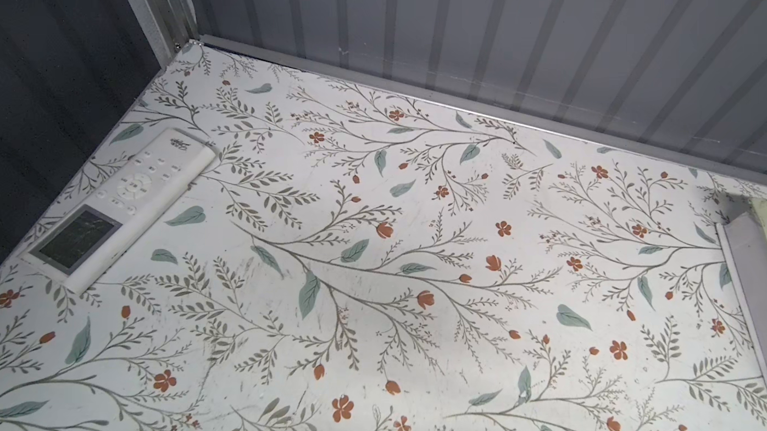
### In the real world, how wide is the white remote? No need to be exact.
around 5 cm

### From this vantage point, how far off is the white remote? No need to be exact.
around 29 cm

